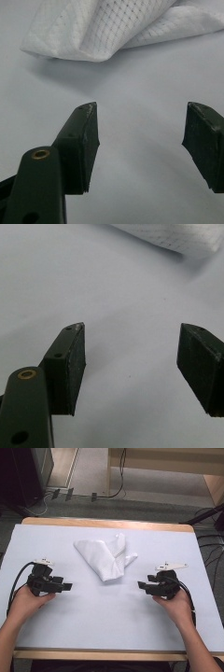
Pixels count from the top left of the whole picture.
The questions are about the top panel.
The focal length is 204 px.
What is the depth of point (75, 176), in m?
0.073
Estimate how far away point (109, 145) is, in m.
0.154
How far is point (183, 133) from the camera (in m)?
0.149
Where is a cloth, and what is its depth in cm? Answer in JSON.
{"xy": [115, 28], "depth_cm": 16.5}
